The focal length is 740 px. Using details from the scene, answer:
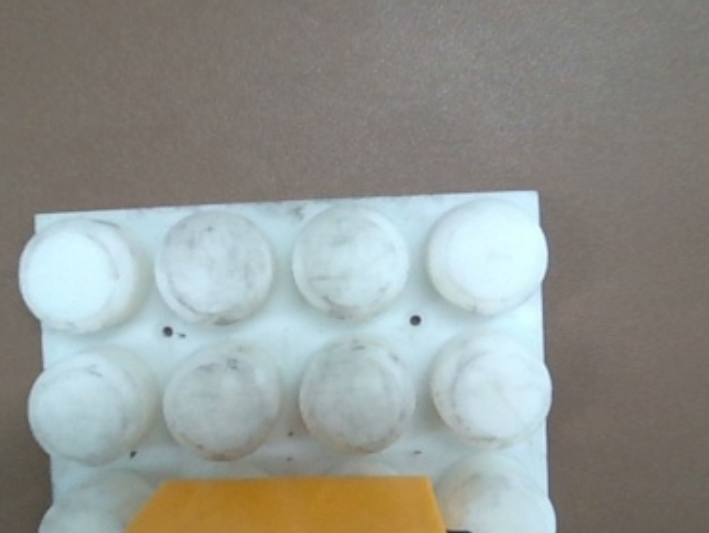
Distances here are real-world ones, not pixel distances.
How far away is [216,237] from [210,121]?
36 mm

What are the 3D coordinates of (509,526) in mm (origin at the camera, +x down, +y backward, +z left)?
(60, -167, -35)

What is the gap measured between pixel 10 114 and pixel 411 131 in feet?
0.349

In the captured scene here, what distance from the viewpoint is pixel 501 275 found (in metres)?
0.170

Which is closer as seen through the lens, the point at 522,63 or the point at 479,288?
the point at 479,288

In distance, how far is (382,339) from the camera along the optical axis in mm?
181

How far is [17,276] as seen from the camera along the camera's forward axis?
0.636 ft

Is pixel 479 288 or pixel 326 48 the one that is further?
pixel 326 48

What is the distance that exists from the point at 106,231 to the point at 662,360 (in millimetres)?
148

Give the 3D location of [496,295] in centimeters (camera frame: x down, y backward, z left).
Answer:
(0.7, -17.2, -3.3)

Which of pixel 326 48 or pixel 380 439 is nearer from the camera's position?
pixel 380 439

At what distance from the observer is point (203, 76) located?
194 millimetres

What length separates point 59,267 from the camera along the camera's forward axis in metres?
0.174

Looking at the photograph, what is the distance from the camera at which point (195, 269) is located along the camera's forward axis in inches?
6.99

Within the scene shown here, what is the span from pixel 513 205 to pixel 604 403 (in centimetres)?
6.3

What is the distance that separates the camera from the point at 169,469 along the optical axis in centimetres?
18.0

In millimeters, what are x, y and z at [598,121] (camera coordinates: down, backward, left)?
(-38, -195, -64)

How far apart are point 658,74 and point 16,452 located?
0.199m

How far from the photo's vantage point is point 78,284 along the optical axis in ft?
0.576

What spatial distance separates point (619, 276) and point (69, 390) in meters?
0.143

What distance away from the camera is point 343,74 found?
19.4cm
